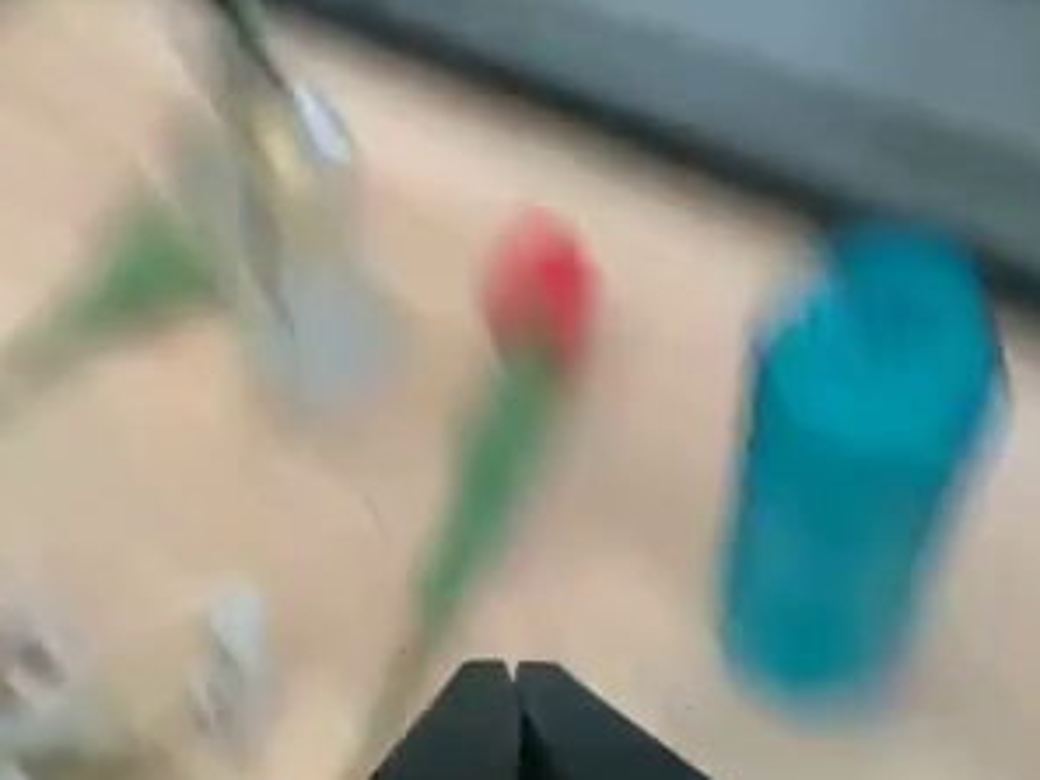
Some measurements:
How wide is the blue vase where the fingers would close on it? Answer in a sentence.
I'd say 1.8 in.
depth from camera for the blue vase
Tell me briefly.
Estimated at 9.1 in.
